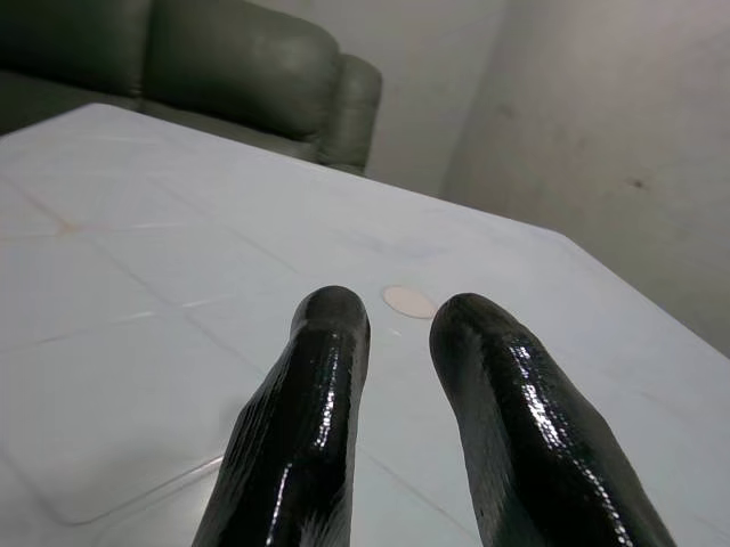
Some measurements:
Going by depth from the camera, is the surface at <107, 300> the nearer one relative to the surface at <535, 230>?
yes
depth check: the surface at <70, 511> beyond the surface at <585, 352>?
no
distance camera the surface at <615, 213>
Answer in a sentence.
The range from the camera to the surface at <615, 213> is 34.9 in.
